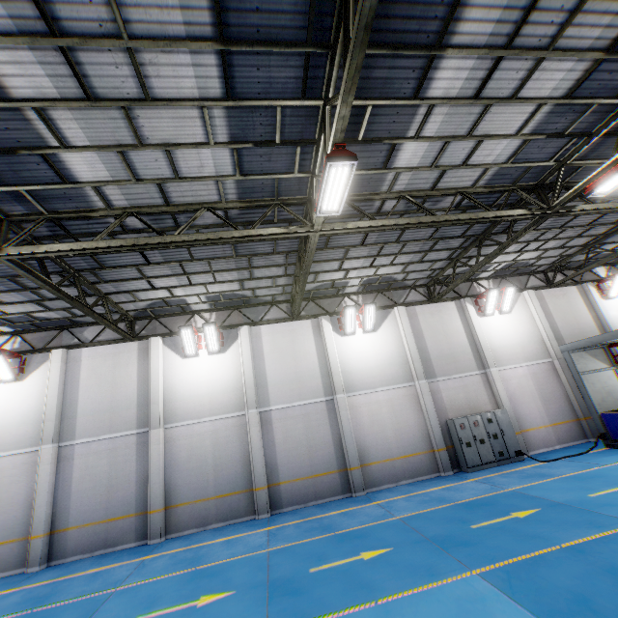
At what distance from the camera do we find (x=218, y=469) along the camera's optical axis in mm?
12766

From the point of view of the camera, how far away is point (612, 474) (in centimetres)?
991

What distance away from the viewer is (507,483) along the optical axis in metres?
11.0

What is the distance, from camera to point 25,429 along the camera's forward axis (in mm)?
12484

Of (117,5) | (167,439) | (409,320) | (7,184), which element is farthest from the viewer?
(409,320)

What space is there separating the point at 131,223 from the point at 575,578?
12219mm

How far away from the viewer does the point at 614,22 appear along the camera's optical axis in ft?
18.9

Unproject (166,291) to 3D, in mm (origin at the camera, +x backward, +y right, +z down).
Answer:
(-12688, -5848, -733)

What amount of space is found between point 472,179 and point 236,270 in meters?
8.55

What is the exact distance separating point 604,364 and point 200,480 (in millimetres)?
18848

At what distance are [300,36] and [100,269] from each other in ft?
30.0

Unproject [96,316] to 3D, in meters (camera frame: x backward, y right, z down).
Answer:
(-11.16, -7.69, 0.26)

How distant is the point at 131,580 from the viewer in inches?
335

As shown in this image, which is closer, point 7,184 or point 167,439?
point 7,184

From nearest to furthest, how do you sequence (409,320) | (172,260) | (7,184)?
(7,184), (172,260), (409,320)

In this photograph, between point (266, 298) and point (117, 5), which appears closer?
point (117, 5)

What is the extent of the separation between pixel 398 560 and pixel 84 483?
12.0 meters

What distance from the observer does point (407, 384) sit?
49.1ft

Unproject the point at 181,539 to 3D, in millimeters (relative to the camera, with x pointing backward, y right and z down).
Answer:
(-11414, -4726, 8507)

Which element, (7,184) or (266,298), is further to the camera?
(266,298)

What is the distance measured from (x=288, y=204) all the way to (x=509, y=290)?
13667 mm

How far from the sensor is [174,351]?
46.8ft

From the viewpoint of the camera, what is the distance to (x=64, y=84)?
5.18 metres
